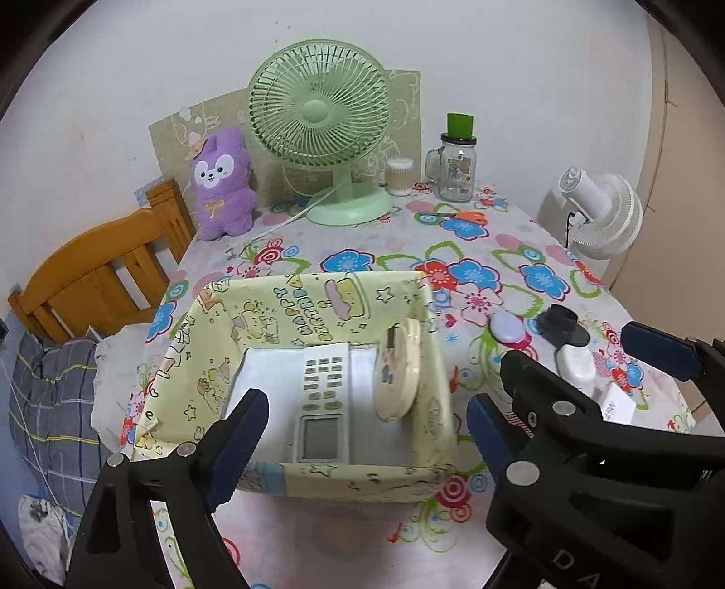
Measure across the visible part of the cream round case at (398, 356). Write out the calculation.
True size ≈ 7.5 cm
Edges: (392, 421), (402, 319)
Apparent size = √((402 - 392)² + (421 - 319)²) = 102 px
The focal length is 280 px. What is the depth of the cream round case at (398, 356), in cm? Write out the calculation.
Depth = focal length · true size / apparent size = 280 · 7.5 / 102 = 20.6 cm
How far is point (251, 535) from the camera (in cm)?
15.9
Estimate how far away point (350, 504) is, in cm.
18.1
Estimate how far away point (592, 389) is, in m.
0.219
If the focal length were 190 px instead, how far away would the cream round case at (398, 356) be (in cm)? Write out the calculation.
Depth = focal length · true size / apparent size = 190 · 7.5 / 102 = 14.0 cm
